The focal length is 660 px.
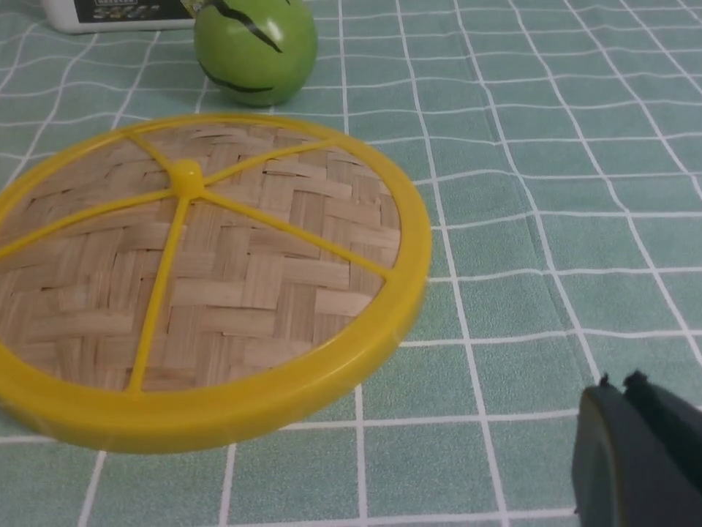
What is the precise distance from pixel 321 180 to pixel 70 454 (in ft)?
0.537

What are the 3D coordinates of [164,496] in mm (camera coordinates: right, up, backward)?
(-66, -83, -236)

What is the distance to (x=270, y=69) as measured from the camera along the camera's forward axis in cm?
40.5

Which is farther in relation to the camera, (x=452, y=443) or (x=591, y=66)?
(x=591, y=66)

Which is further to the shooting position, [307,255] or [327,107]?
[327,107]

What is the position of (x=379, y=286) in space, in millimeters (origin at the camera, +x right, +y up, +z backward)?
(12, -10, -280)

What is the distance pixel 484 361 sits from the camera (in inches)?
10.84

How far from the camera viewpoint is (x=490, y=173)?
1.229ft

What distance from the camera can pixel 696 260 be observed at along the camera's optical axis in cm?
31.6

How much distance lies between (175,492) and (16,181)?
20.2cm

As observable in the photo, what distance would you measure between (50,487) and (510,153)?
0.951ft

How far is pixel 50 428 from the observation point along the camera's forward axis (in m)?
0.249

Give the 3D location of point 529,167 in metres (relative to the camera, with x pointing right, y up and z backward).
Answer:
(0.102, 0.055, -0.379)

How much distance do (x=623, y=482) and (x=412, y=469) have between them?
16.4 centimetres

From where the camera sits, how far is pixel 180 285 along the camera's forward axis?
0.272 meters

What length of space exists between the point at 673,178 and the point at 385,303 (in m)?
0.197

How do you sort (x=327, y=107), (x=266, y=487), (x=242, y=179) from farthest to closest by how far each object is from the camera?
(x=327, y=107) > (x=242, y=179) > (x=266, y=487)

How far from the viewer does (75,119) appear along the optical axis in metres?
0.433

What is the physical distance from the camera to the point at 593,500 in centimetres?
9.2

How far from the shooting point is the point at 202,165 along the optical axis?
1.085ft

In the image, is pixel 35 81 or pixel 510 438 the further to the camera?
pixel 35 81

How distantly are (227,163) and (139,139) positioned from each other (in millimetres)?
62

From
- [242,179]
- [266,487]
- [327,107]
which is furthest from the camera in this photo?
[327,107]
